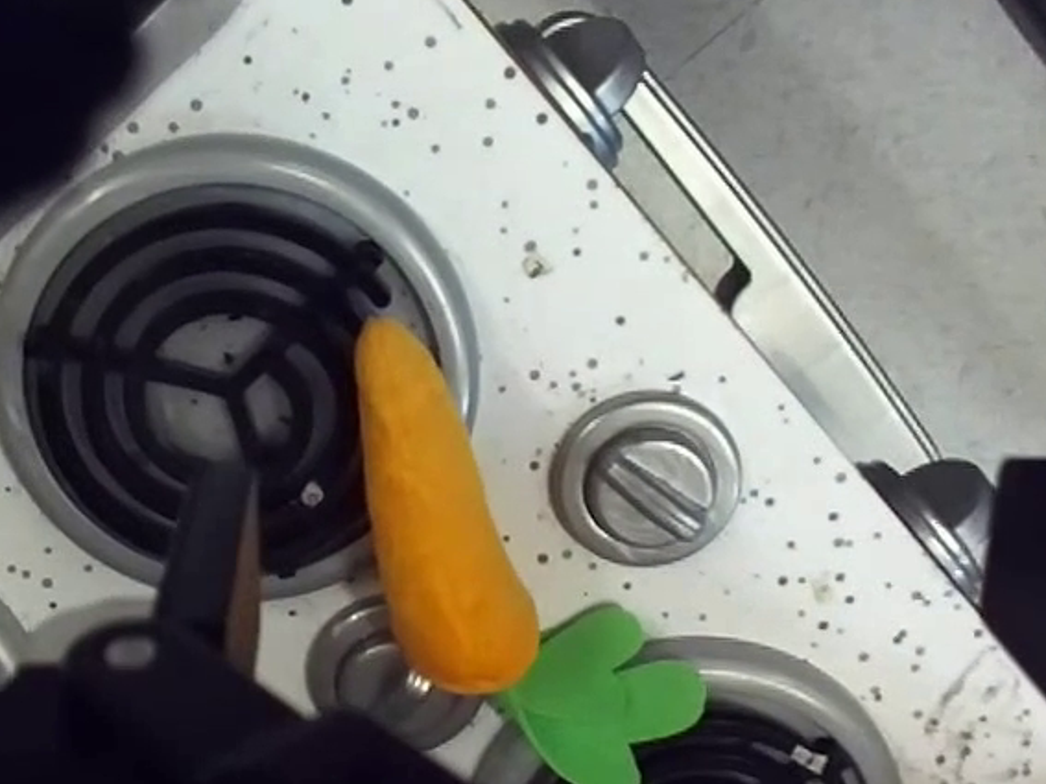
Measured across, the stove knob seen at (x=646, y=465) comes to 53 mm.
Looking through the camera, the burner seen at (x=213, y=262) is about 364 mm away.
